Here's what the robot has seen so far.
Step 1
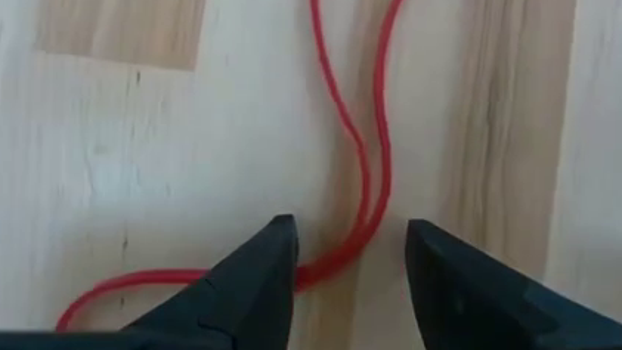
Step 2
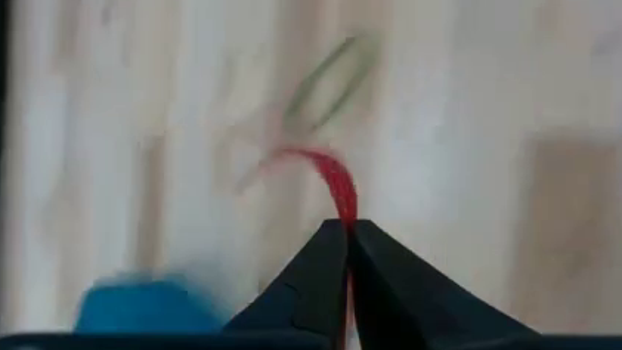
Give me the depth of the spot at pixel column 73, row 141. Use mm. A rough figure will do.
From where the picture was taken, the spot at pixel column 73, row 141 is about 443 mm away.
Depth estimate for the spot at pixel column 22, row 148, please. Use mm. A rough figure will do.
The distance between the lens and the spot at pixel column 22, row 148 is 479 mm.
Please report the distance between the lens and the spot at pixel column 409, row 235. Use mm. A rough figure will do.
From the viewpoint of this photo, the spot at pixel column 409, row 235 is 300 mm away.
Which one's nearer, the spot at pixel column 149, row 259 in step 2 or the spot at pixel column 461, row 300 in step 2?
Of the spot at pixel column 149, row 259 in step 2 and the spot at pixel column 461, row 300 in step 2, the one in front from the camera's view is the spot at pixel column 461, row 300 in step 2.
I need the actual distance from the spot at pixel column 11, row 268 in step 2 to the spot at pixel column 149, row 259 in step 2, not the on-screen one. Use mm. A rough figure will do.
Taking depth into account, the spot at pixel column 11, row 268 in step 2 and the spot at pixel column 149, row 259 in step 2 are 204 mm apart.
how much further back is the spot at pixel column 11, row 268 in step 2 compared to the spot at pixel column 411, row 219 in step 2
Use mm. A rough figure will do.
The additional distance from the camera to the spot at pixel column 11, row 268 in step 2, beyond the spot at pixel column 411, row 219 in step 2, is 201 mm.
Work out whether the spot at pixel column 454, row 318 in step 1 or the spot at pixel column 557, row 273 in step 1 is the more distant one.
Of the two, the spot at pixel column 454, row 318 in step 1 and the spot at pixel column 557, row 273 in step 1, the farther is the spot at pixel column 557, row 273 in step 1.
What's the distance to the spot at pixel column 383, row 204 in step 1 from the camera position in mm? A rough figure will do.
From the lens, the spot at pixel column 383, row 204 in step 1 is about 102 mm away.
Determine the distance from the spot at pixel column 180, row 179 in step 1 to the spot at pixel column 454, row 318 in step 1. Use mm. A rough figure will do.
The actual distance between the spot at pixel column 180, row 179 in step 1 and the spot at pixel column 454, row 318 in step 1 is close to 60 mm.
